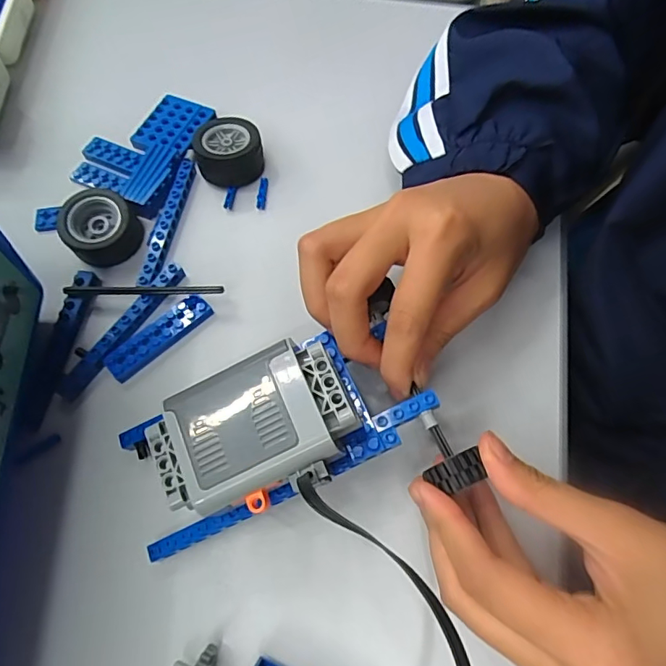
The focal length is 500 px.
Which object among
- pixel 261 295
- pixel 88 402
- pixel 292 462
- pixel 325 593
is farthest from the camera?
pixel 261 295

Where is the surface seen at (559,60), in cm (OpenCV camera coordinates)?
(12.6, -15.2, 27.9)

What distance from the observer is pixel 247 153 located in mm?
320

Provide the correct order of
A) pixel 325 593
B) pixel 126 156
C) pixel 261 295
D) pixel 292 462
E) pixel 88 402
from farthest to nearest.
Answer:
pixel 126 156
pixel 261 295
pixel 88 402
pixel 325 593
pixel 292 462

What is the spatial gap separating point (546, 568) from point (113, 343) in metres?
0.25

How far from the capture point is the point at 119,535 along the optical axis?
24.6 centimetres

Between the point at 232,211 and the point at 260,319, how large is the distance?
0.259 ft

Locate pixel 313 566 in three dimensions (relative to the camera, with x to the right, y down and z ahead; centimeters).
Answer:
(-0.9, 11.0, 23.6)

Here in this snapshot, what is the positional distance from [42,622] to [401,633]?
163mm

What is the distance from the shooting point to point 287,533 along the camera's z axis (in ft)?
0.79

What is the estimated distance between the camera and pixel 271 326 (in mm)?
293

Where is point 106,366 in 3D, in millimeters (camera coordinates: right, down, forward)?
(-123, 18, 272)

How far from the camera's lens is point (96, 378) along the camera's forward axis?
0.27 m

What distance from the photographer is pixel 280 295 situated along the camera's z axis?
29.8 cm

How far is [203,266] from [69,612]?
189 mm

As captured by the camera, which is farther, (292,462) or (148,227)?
(148,227)

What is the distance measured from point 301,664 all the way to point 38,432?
6.80 inches

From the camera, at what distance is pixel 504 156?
0.25m

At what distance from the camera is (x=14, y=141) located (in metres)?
0.35

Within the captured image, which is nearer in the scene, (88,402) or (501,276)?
(501,276)

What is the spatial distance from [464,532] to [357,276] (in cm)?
10.9

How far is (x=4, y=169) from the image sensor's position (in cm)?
34.3

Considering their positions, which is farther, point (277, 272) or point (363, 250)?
point (277, 272)
